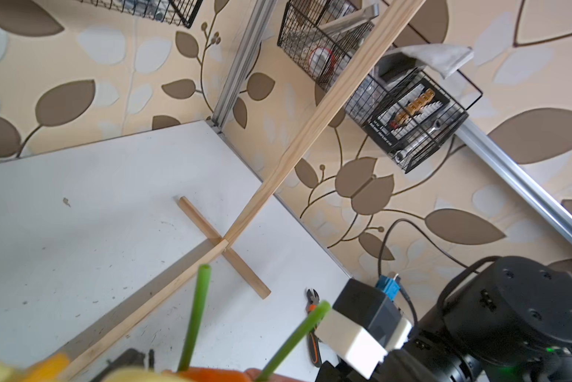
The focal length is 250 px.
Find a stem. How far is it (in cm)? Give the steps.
Position in the image: (38, 127)
Opposite edges: (15, 156), (39, 124)
Apparent span = sqrt((39 - 15)^2 + (156 - 124)^2) = 40 px
Real span ≈ 7.1 cm
Depth = focal length * real span / apparent span = 250 * 7.1 / 40 = 44.4 cm
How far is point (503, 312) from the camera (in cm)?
17.0
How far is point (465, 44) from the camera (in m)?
0.468
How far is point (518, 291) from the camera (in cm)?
17.1
